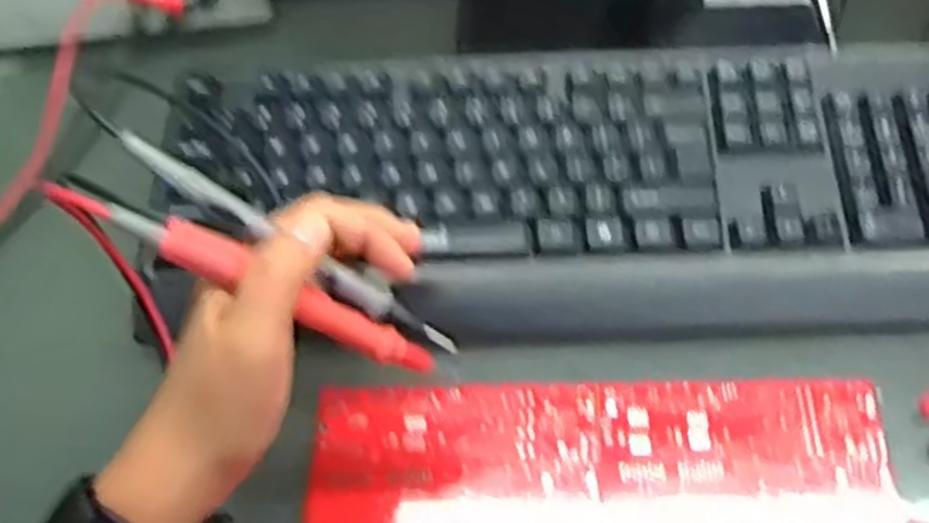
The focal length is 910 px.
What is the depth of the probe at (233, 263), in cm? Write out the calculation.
Endpoints: (45, 184), (433, 367)
True span ≈ 15.6 cm
Span in pixels = √((433 - 45)² + (367 - 184)²) = 429 px
Depth = focal length × true span / span in pixels = 910 × 15.6 / 429 = 33.1 cm
